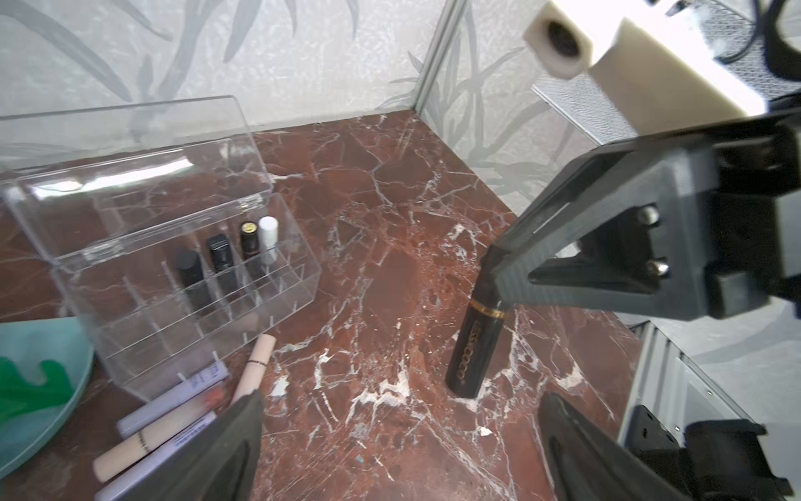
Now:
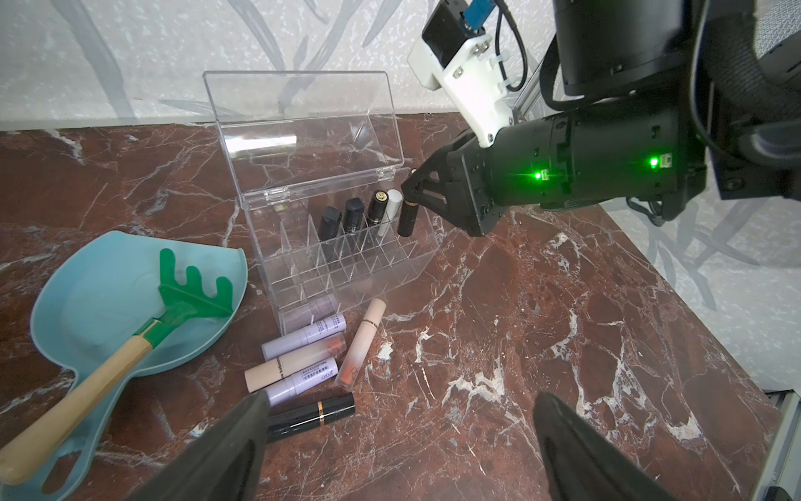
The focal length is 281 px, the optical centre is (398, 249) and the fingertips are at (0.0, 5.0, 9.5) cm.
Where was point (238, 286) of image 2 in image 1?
[76, 363]
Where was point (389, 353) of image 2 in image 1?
[284, 388]
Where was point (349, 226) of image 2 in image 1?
[218, 264]
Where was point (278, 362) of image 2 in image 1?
[141, 436]
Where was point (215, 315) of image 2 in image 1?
[51, 404]
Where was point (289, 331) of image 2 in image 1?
[154, 396]
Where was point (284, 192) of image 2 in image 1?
[113, 246]
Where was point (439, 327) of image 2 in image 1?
[340, 346]
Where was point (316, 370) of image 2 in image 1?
[192, 431]
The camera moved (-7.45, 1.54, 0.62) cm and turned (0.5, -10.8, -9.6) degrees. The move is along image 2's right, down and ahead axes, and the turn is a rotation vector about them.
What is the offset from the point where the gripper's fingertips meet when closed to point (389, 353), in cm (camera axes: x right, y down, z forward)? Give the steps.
Same point in image 1: (284, 388)
Lens distortion: small
Without the rotation = (284, 388) rotated by (-0.5, 10.8, 9.6) degrees = (321, 367)
Disparity in x = 321 - 389 = -68 px
Pixels from centre = 321 - 398 = -77 px
Depth = (focal length * move right - pixels from centre * move ahead) / disparity = (281 * (-7.45) - (-77) * 0.62) / (-68) = (-2093.45 - (-47.74)) / (-68) = -2045.71 / (-68) = 30.1 cm
Right of the camera ~ -1.0 cm
Down from the camera ~ 10.5 cm
Offset = (right, down, depth) - fingertips = (-1.0, 10.5, 30.1) - (0.0, 5.0, 9.5) = (-1.0, 5.5, 20.6) cm
If I closed now, would that point be between the fingertips? no
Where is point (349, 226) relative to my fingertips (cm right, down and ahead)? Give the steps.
Same point in image 1: (218, 264)
Lens distortion: small
Without the rotation = (218, 264) rotated by (-0.5, 10.8, 9.6) degrees = (285, 242)
Disparity in x = 285 - 349 = -64 px
Pixels from centre = 285 - 398 = -113 px
Depth = (focal length * move right - pixels from centre * move ahead) / disparity = (281 * (-7.45) - (-113) * 0.62) / (-64) = (-2093.45 - (-70.06)) / (-64) = -2023.39 / (-64) = 31.6 cm
Right of the camera ~ -5.5 cm
Down from the camera ~ -2.4 cm
Offset = (right, down, depth) - fingertips = (-5.5, -2.4, 31.6) - (0.0, 5.0, 9.5) = (-5.5, -7.4, 22.1) cm
If I closed now, would that point be between the fingertips? no
